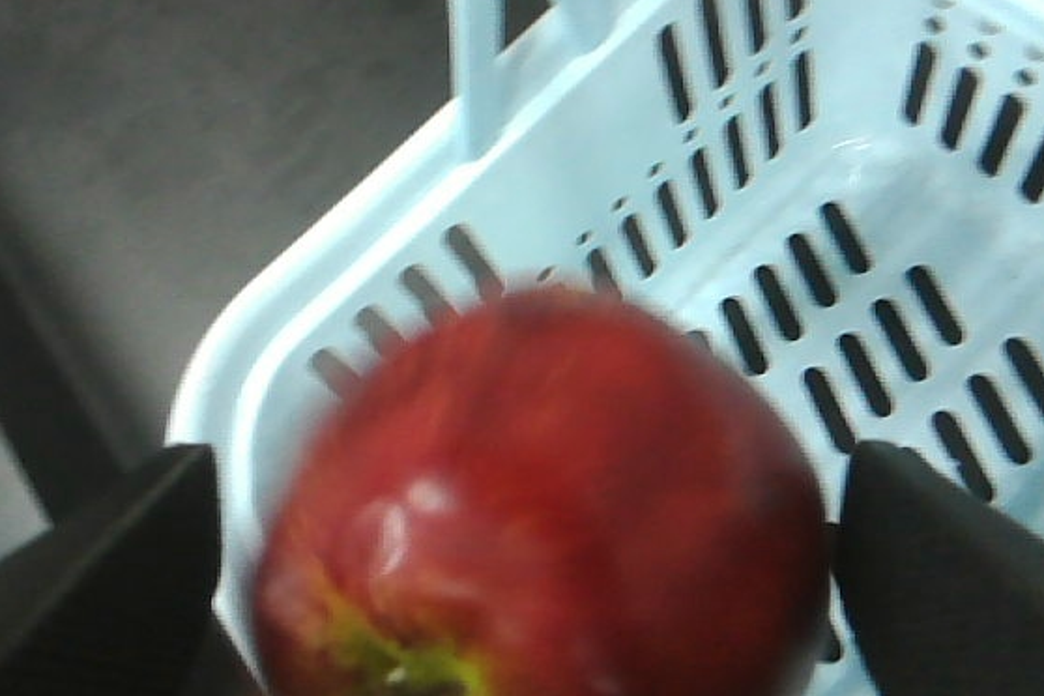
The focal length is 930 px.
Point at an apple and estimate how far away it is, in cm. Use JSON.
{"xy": [545, 543], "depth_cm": 9.4}
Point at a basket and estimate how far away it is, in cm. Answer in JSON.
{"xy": [820, 122], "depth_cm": 32.4}
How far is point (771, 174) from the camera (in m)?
0.330
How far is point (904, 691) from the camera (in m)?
0.104
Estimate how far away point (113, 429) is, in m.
0.418
